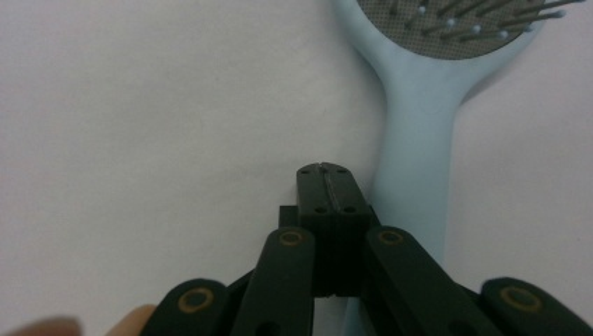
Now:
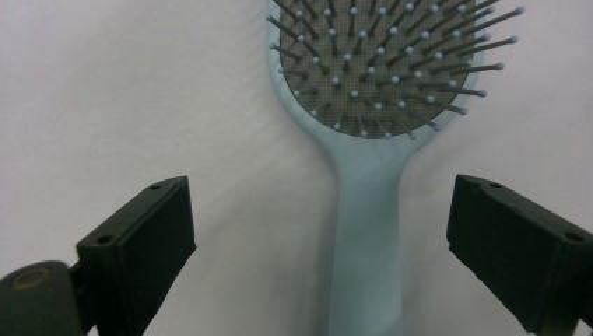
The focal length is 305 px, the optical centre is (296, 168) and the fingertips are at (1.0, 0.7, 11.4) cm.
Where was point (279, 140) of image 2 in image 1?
[327, 75]
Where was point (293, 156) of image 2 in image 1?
[340, 92]
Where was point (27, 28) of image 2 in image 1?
out of view
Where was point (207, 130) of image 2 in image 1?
[251, 63]
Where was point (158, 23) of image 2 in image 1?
out of view
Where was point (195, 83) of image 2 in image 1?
[242, 12]
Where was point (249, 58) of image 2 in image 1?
out of view
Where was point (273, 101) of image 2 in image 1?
[328, 23]
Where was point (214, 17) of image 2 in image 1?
out of view
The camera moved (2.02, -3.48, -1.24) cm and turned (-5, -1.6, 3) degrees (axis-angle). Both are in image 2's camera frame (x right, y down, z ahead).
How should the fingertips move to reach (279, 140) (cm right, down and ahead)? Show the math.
In image 1: (327, 75)
Lens distortion: small
Corrected for the turn = (327, 75) rotated by (5, 1.6, -3) degrees = (331, 43)
Disparity in y = 43 - 140 = -97 px
Pixels from centre = 43 - 168 = -125 px
Depth = (focal length * move down - pixels from centre * move ahead) / disparity = (305 * (-3.48) - (-125) * (-1.24)) / (-97) = (-1061.4 - 155) / (-97) = -1216.4 / (-97) = 12.5 cm
Right of the camera = (x - centre x) * depth / focal length = (279 - 296) * 12.5 / 305 = -0.7 cm
Down from the camera = (y - centre y) * depth / focal length = (140 - 168) * 12.5 / 305 = -1.1 cm
From the fingertips = (right, down, depth) - fingertips = (-0.7, -1.1, 12.5) - (1.0, 0.7, 11.4) = (-1.7, -1.8, 1.1) cm
Between the fingers? no
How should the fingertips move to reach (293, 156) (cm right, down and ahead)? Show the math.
In image 1: (340, 92)
Lens distortion: small
Corrected for the turn = (340, 92) rotated by (5, 1.6, -3) degrees = (345, 60)
Disparity in y = 60 - 156 = -96 px
Pixels from centre = 60 - 168 = -108 px
Depth = (focal length * move down - pixels from centre * move ahead) / disparity = (305 * (-3.48) - (-108) * (-1.24)) / (-96) = (-1061.4 - 133.92) / (-96) = -1195.32 / (-96) = 12.5 cm
Right of the camera = (x - centre x) * depth / focal length = (293 - 296) * 12.5 / 305 = -0.1 cm
Down from the camera = (y - centre y) * depth / focal length = (156 - 168) * 12.5 / 305 = -0.5 cm
From the fingertips = (right, down, depth) - fingertips = (-0.1, -0.5, 12.5) - (1.0, 0.7, 11.4) = (-1.1, -1.2, 1.1) cm
Between the fingers? maybe
